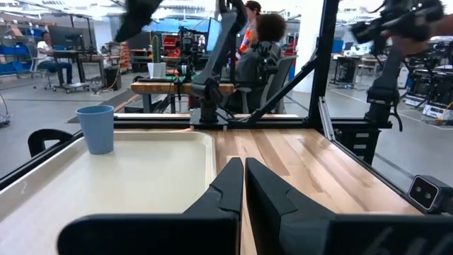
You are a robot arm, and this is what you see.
the cup at (x=95, y=115) major axis length: 5 inches.
depth to the tray at (x=151, y=177): 18 inches.
lens-to-cup at (x=95, y=115) distance: 20 inches.
